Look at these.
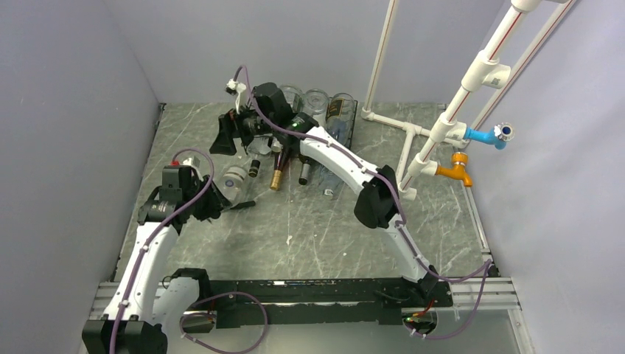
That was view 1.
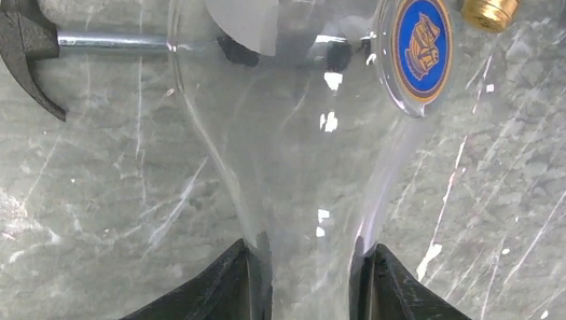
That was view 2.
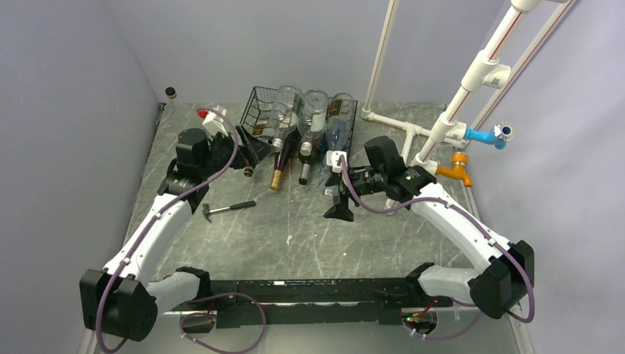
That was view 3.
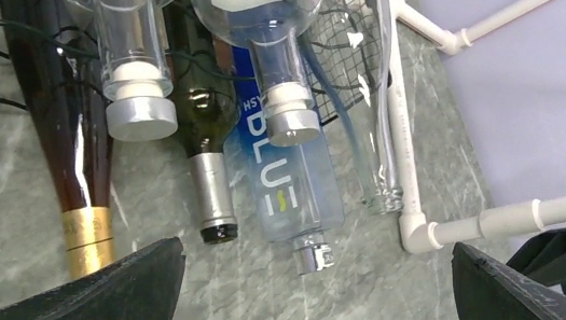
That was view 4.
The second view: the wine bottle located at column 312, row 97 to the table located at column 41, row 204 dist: 0.178 meters
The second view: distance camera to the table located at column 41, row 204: 0.237 meters
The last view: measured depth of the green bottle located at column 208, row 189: 0.364 meters
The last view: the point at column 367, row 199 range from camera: 0.346 meters
